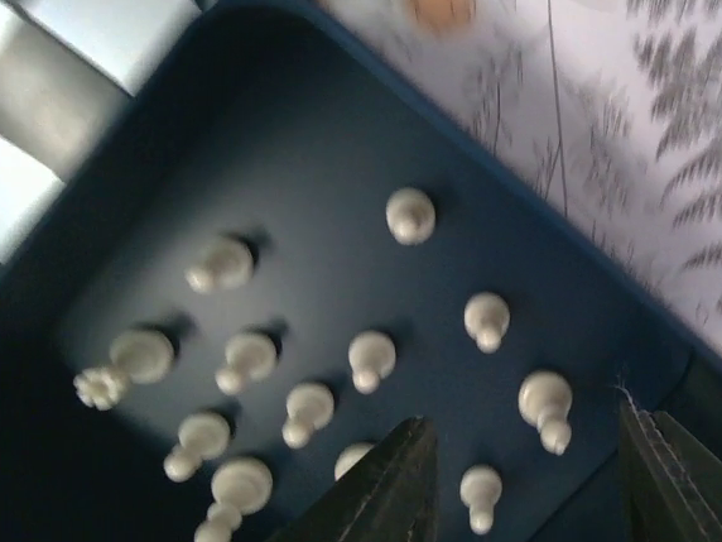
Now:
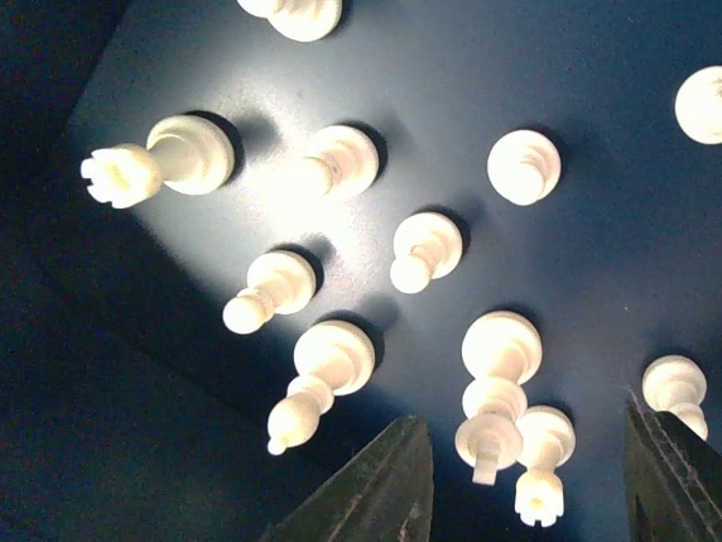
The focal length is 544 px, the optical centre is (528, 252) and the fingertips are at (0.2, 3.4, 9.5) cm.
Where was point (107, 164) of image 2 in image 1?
[94, 381]
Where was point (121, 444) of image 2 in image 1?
out of view
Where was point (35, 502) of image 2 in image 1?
out of view
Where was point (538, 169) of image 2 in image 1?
[382, 354]
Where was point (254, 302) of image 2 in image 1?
[186, 458]
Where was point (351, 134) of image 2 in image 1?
[257, 339]
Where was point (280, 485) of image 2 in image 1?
out of view
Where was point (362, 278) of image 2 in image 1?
[263, 427]
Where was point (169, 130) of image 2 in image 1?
[127, 342]
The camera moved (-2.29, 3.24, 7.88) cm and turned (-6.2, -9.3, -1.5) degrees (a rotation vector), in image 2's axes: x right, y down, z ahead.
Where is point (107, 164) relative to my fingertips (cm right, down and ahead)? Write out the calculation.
Match in image 1: (94, 381)
Lens distortion: small
Corrected for the turn = (94, 381) rotated by (6.2, 9.3, 1.5) degrees = (227, 301)
Shift in y = 301 − 164 = 137 px
Pixels from centre = 301 − 252 = 49 px
Depth = (focal length × move down − pixels from centre × move ahead) ÷ shift = (544 × 3.24 − 49 × 7.88) ÷ 137 = (1762.56 − 386.12) ÷ 137 = 1376.44 ÷ 137 = 10.0 cm
Right of the camera ≈ -7.9 cm
Down from the camera ≈ -1.6 cm
From the fingertips = (right, down, depth) − fingertips = (-7.9, -1.6, 10.0) − (0.2, 3.4, 9.5) = (-8.1, -5.0, 0.5) cm
Would the fingertips close on that exact spot? no
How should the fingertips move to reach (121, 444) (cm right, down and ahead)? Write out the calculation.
Match in image 1: out of view, so can't triangulate
Depth by eye ≈ 11.9 cm
Right of the camera = (x − centre x) × depth ÷ focal length = (121 − 528) × 11.9 ÷ 544 = -8.9 cm
Down from the camera = (y − centre y) × depth ÷ focal length = (444 − 252) × 11.9 ÷ 544 = 4.2 cm
From the fingertips = (right, down, depth) − fingertips = (-8.9, 4.2, 11.9) − (0.2, 3.4, 9.5) = (-9.1, 0.8, 2.4) cm
Would the fingertips close on that exact spot? no
